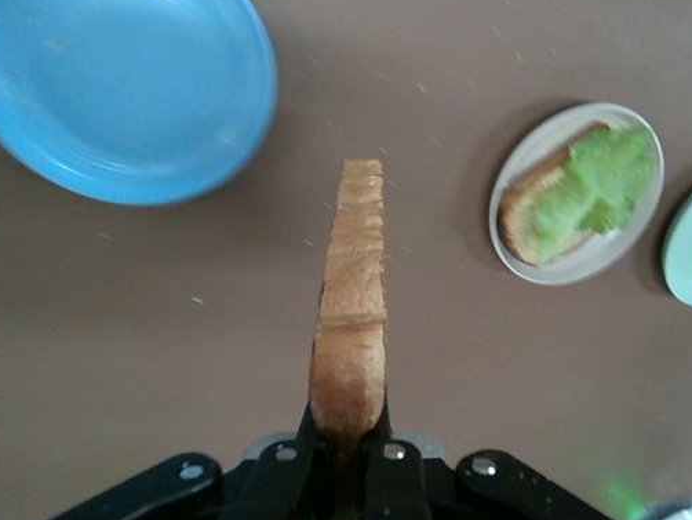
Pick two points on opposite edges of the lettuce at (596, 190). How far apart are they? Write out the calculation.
True size ≈ 14.9 cm
Edges: (556, 254), (634, 130)
Size in pixels = √((634 − 556)² + (254 − 130)²) = 146 px
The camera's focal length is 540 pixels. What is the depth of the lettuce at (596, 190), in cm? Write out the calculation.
Depth = focal length × true size ÷ size in pixels = 540 × 14.9 ÷ 146 = 55.1 cm
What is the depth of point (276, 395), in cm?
57.2
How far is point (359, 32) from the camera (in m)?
0.433
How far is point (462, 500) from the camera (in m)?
0.105
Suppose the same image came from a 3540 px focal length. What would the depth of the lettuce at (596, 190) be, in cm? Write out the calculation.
Depth = focal length × true size ÷ size in pixels = 3540 × 14.9 ÷ 146 = 361.3 cm
